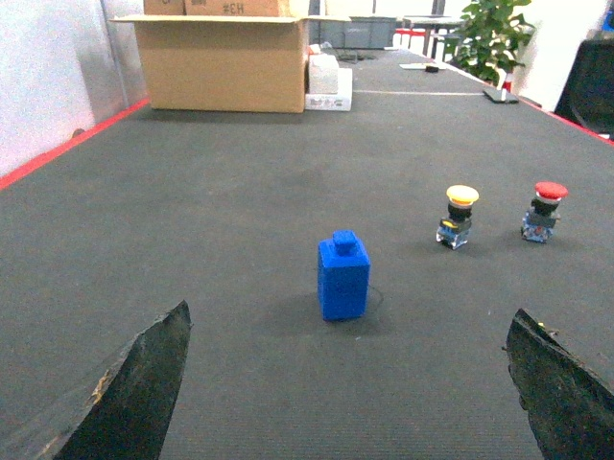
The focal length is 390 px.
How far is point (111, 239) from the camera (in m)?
0.539
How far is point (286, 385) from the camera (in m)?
0.339
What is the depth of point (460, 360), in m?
0.363
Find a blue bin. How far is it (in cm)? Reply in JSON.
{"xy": [343, 264], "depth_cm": 37.4}
